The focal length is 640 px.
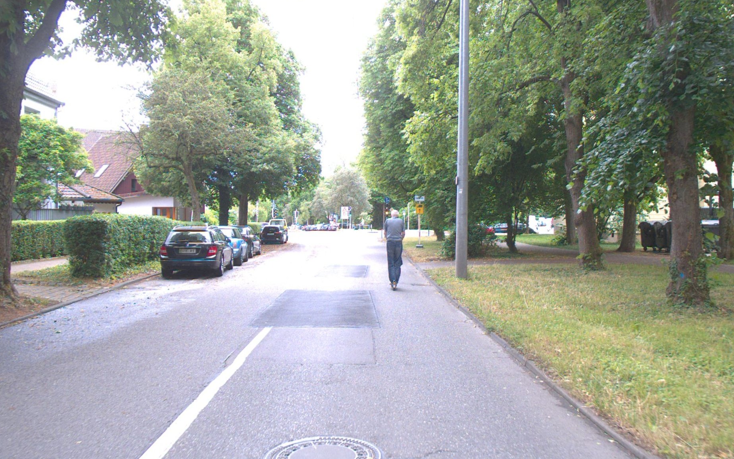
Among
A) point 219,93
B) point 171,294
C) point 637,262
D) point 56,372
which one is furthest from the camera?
point 219,93

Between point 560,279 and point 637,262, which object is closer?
point 560,279

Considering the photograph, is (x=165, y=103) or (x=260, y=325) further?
(x=165, y=103)

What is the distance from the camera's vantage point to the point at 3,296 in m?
11.1

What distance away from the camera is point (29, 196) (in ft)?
85.7

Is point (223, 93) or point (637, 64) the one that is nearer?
point (637, 64)

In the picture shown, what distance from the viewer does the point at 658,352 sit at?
742 centimetres

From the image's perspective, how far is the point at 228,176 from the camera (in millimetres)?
40404

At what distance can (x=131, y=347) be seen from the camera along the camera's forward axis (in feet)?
26.7

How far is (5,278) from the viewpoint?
11.3 m

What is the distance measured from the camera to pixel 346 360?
7.36m

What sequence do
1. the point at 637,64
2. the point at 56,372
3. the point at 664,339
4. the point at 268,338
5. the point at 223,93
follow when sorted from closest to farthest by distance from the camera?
the point at 56,372, the point at 664,339, the point at 268,338, the point at 637,64, the point at 223,93

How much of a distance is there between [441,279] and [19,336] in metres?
10.3

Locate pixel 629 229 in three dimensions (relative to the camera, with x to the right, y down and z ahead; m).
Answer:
(12.33, -0.01, 30.12)

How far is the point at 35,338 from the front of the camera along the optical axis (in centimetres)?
889

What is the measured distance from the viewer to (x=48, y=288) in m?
14.5

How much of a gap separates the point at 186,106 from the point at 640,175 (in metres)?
23.4

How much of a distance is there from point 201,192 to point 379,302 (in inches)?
1015

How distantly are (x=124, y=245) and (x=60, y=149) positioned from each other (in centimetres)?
1162

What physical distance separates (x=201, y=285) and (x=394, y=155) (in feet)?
60.9

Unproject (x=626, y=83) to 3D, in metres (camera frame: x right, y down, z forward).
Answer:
(3.95, -2.12, 9.74)

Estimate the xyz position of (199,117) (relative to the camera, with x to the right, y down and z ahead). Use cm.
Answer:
(-762, -485, 2915)

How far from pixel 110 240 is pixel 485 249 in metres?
16.1
